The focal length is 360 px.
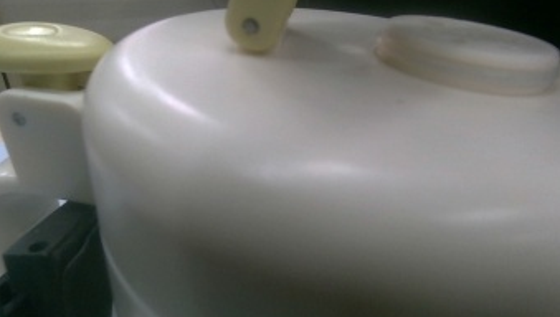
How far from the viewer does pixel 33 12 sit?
1.052 meters

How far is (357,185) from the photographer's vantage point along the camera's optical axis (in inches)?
1.71

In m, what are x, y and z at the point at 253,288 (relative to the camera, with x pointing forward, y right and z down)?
(0.045, -0.003, 0.016)

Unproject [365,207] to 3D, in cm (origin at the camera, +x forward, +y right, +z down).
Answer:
(4.2, 1.0, 0.6)

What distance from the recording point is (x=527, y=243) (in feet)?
0.138

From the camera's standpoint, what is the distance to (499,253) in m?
0.041

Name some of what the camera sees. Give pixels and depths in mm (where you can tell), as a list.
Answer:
- cream plastic jug [349, 213]: 42 mm
- yellowish button [42, 45]

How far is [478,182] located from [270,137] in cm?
2.7

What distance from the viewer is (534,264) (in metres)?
0.042

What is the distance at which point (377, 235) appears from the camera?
41 millimetres

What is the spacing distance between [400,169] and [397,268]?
0.040 feet

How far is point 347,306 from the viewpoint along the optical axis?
0.043 m

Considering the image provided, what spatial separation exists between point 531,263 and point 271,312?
31 millimetres

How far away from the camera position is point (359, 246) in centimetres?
4.1
